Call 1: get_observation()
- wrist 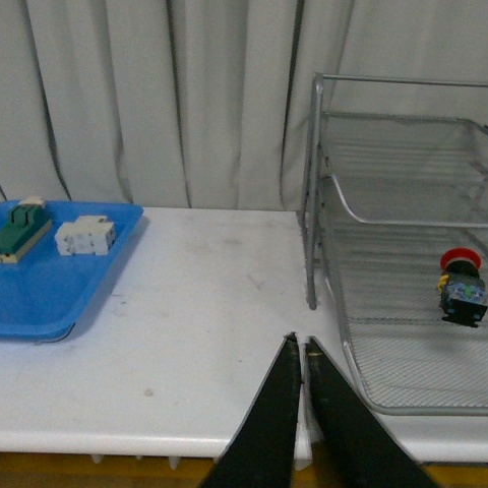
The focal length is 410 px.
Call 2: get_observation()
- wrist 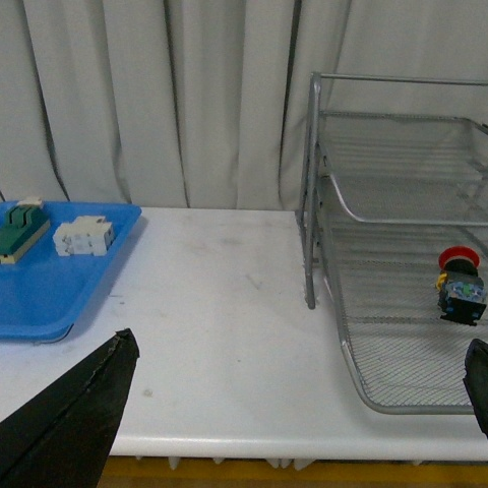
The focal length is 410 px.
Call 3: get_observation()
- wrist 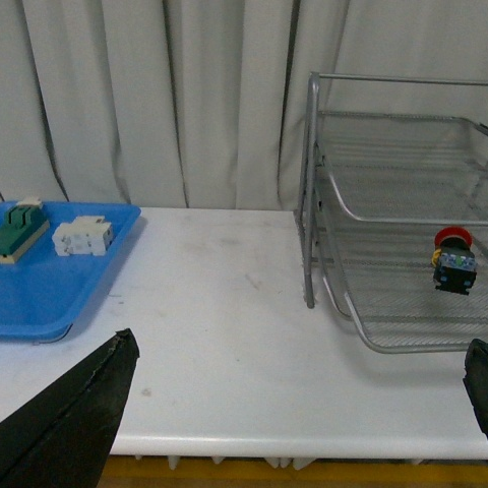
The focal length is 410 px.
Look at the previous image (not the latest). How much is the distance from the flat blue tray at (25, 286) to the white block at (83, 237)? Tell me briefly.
9.9 cm or so.
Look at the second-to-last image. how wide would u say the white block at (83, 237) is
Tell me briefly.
8.5 cm or so.
